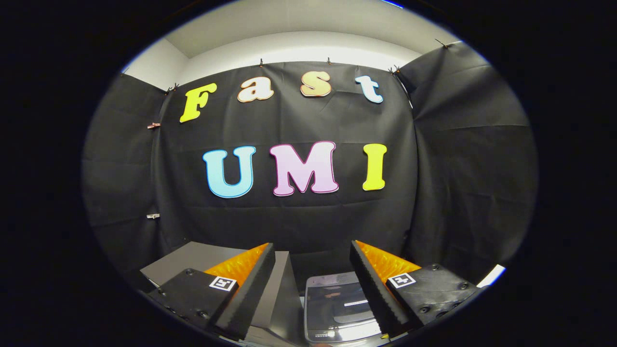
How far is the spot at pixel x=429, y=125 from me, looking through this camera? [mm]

Somewhere near 771 millimetres.

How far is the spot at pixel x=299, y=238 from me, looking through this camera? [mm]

Somewhere near 854 millimetres.

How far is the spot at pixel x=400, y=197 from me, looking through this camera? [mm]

Somewhere near 924 millimetres.

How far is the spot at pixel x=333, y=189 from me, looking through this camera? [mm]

Somewhere near 877 millimetres.

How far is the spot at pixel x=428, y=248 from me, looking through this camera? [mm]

Somewhere near 713 millimetres.

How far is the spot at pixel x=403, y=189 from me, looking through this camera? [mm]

Somewhere near 925 millimetres.

